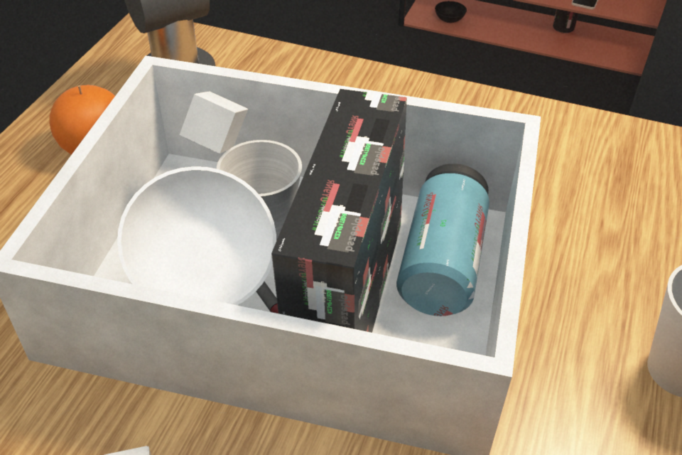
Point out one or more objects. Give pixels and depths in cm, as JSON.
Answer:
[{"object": "box", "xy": [345, 215], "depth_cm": 59.1}, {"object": "cube", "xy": [213, 121], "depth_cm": 74.0}]

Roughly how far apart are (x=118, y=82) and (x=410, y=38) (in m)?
1.833

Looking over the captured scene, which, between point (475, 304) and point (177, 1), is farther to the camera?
point (177, 1)

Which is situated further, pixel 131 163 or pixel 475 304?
pixel 131 163

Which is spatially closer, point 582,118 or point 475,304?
point 475,304

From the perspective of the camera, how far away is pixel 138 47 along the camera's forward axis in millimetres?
1039

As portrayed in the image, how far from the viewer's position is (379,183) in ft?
2.022

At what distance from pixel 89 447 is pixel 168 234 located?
0.616 ft

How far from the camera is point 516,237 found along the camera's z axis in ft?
2.099

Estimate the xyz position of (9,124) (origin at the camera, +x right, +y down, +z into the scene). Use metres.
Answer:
(-0.973, -0.303, 2.336)

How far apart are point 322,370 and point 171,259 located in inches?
7.29

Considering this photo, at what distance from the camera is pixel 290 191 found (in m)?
0.749

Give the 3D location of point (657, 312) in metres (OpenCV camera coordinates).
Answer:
(0.295, 0.079, 0.741)

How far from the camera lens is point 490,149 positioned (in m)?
0.776

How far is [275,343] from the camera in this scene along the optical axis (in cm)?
58.6

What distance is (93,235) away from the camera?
29.29 inches

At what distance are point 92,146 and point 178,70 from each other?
0.447 feet

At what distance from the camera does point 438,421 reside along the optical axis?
1.990 feet
